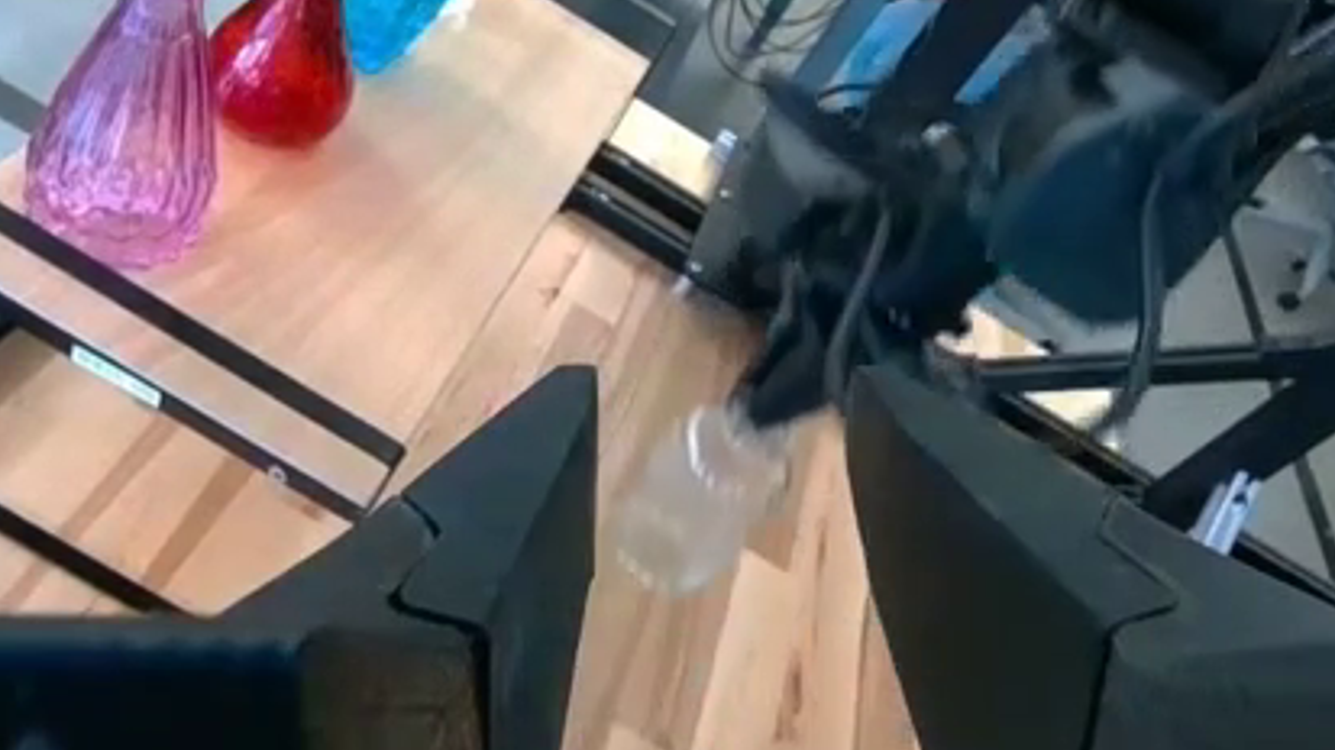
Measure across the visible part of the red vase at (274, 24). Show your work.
True size ≈ 5.1 cm
Opposite edges: (227, 18), (343, 34)
Size in the image = √((343 - 227)² + (34 - 18)²) = 117 px
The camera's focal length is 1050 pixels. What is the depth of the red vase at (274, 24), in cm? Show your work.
Depth = focal length × true size / size in the image = 1050 × 5.1 / 117 = 45.8 cm
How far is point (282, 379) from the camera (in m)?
0.372
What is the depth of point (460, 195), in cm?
52.9
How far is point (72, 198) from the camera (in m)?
0.389
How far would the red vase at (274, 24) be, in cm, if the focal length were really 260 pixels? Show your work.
Depth = focal length × true size / size in the image = 260 × 5.1 / 117 = 11.3 cm
